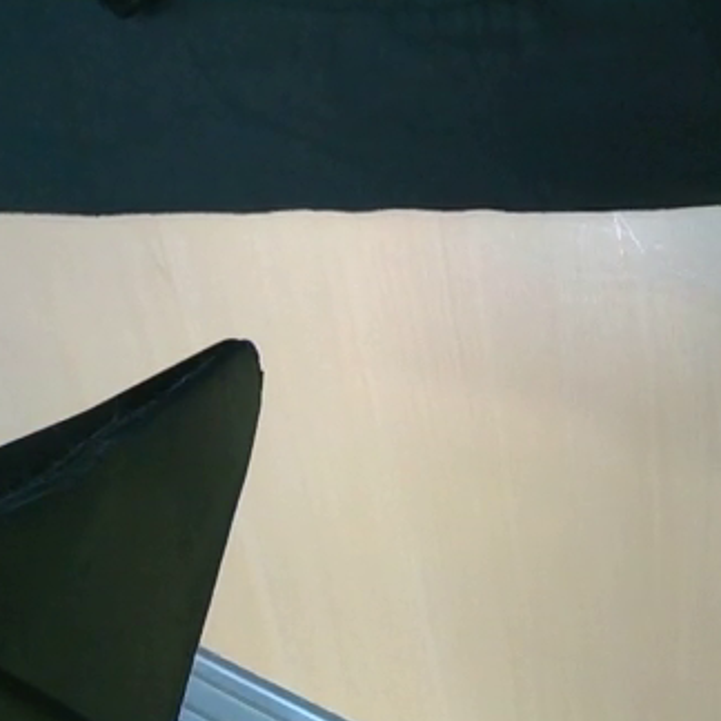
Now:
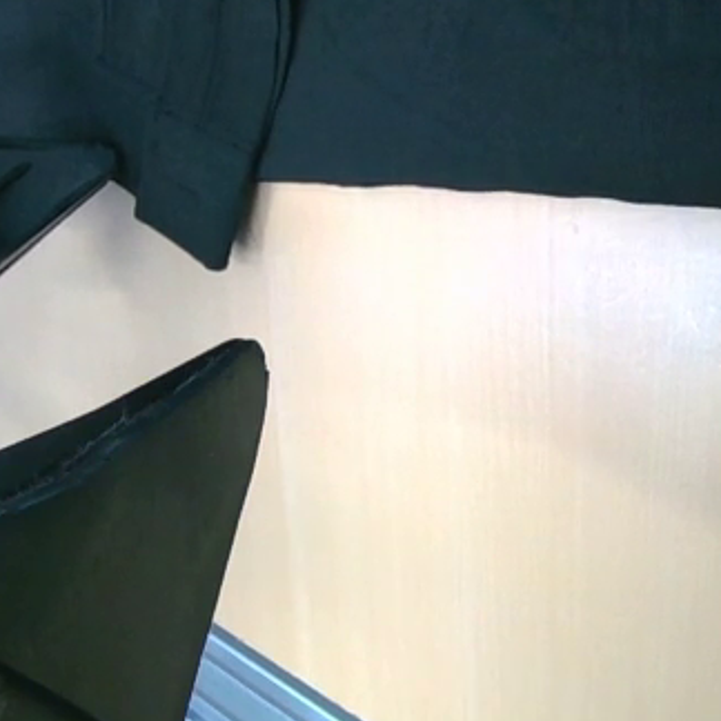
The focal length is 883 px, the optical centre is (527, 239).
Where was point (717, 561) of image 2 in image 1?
[643, 543]
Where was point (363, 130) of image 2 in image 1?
[250, 160]
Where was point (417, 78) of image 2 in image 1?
[292, 107]
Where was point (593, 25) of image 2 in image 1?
[451, 43]
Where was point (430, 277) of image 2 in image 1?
[338, 297]
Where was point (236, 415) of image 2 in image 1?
on the gripper
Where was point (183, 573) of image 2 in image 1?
on the gripper
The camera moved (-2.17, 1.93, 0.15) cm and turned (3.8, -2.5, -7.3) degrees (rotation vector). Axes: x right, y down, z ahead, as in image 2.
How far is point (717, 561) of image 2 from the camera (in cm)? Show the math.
Match in image 1: (643, 543)
Lens distortion: small
Without the rotation = (643, 543) rotated by (-3.8, 2.5, 7.3) degrees = (641, 627)
Parallax in x = 641 - 717 = -76 px
Pixels from centre = 641 - 527 = 114 px
Depth = (focal length * move right - pixels from centre * move ahead) / parallax = (883 * (-2.17) - 114 * 0.15) / (-76) = (-1916.11 - 17.1) / (-76) = -1933.21 / (-76) = 25.4 cm
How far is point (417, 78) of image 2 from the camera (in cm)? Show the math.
Match in image 1: (292, 107)
Lens distortion: small
Without the rotation = (292, 107) rotated by (-3.8, 2.5, 7.3) degrees = (349, 142)
Parallax in x = 349 - 417 = -68 px
Pixels from centre = 349 - 527 = -178 px
Depth = (focal length * move right - pixels from centre * move ahead) / parallax = (883 * (-2.17) - (-178) * 0.15) / (-68) = (-1916.11 - (-26.7)) / (-68) = -1889.41 / (-68) = 27.8 cm
